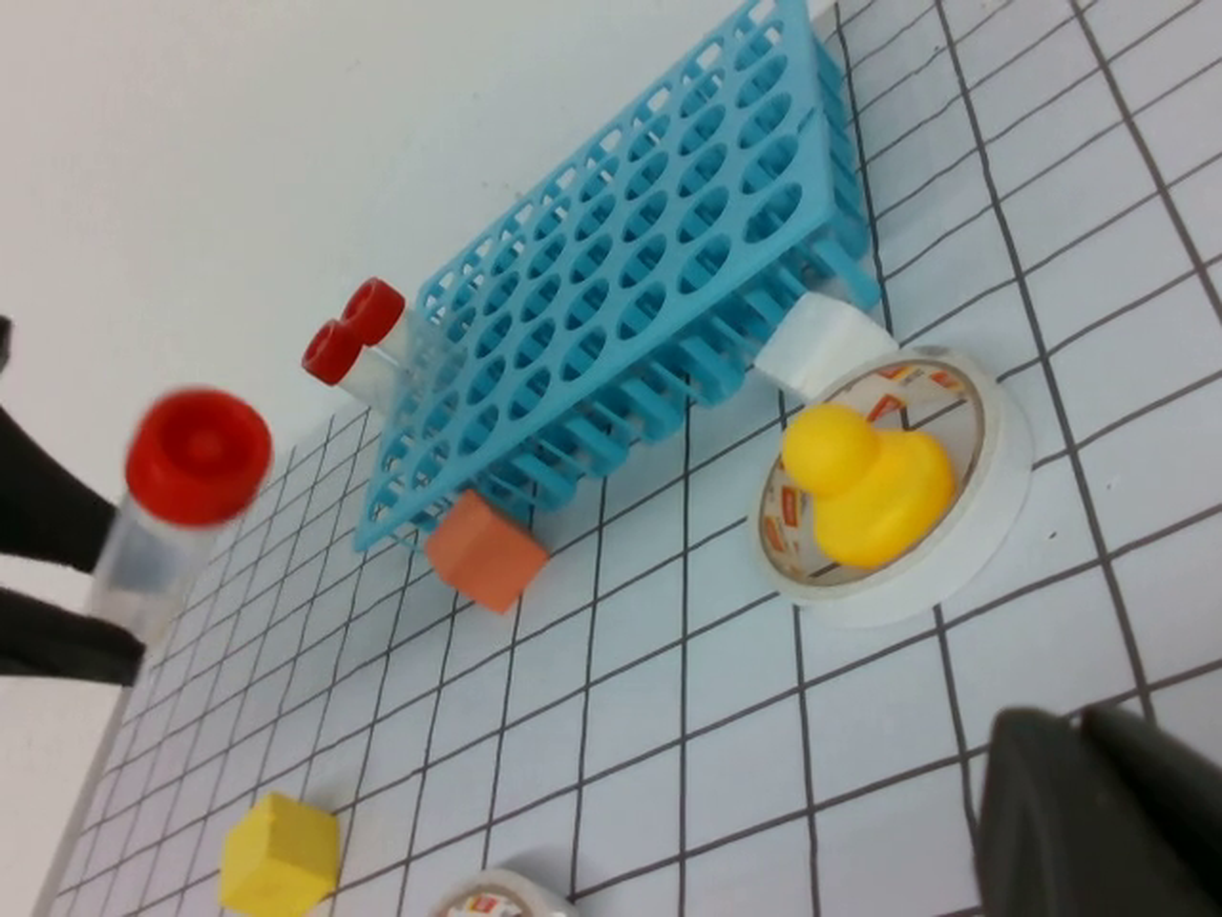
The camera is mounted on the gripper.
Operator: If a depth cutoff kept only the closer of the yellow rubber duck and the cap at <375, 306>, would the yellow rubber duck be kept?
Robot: Yes
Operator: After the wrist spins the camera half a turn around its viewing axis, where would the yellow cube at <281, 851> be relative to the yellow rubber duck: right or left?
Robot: Right
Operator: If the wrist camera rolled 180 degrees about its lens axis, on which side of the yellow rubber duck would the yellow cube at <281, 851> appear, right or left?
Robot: Right
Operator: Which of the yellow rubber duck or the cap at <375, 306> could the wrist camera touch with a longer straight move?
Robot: The cap
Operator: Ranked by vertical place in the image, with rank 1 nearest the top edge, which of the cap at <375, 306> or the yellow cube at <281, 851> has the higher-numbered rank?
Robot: The yellow cube
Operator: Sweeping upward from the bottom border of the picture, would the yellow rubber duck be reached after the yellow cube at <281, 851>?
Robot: Yes
